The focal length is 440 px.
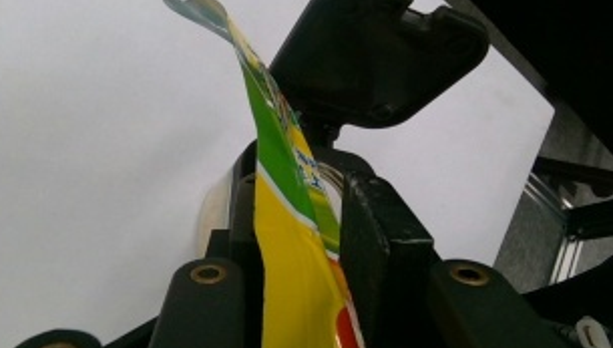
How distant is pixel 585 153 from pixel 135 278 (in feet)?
5.235

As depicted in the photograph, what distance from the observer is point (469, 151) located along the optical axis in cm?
37.8

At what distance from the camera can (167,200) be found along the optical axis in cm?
25.6

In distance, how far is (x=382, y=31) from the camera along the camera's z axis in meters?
0.163

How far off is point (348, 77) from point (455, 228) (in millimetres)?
209

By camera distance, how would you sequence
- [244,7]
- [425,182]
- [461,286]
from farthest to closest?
[425,182] → [244,7] → [461,286]

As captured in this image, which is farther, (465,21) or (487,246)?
(487,246)

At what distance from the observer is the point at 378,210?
0.091m

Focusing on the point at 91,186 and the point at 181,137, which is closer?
the point at 91,186

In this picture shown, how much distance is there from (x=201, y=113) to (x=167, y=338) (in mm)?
238

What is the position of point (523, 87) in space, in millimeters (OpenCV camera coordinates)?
(201, -80, 431)

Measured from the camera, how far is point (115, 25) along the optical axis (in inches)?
10.72

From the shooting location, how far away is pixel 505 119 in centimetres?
40.8

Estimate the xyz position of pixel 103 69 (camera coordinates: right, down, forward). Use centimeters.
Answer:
(-12.5, -6.4, 26.1)

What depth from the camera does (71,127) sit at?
0.243m

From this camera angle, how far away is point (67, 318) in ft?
0.702

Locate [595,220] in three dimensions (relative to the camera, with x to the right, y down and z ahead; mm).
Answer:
(895, 147, 1427)

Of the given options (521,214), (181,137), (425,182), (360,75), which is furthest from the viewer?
(521,214)

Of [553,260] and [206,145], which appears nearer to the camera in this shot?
[206,145]

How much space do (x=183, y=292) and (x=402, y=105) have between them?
6.19 inches

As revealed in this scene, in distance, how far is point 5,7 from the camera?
245 millimetres

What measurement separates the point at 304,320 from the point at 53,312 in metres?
0.194

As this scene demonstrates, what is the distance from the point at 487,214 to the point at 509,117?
0.329ft
